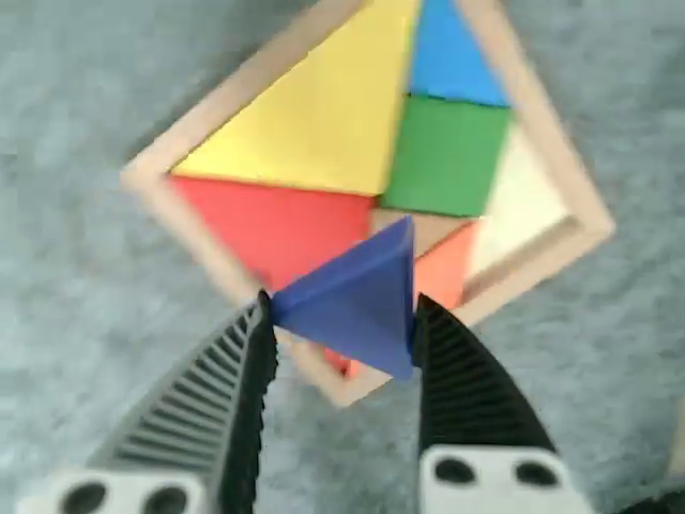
Hey, how wide's the green square in centimetres? Number only. 3.5
depth of the green square
[centimetres] Number only. 16.4
How far from the green square at pixel (447,149) is the blue triangle at pixel (451,70) in centimetres? Number only. 2.5
